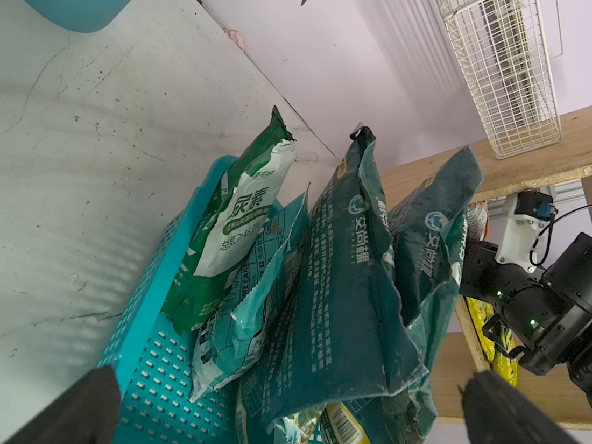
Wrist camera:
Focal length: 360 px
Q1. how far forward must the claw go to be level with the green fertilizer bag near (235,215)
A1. 18.9 centimeters

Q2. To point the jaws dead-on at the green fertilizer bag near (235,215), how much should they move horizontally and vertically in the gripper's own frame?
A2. 4.9 centimeters to the left and 6.5 centimeters down

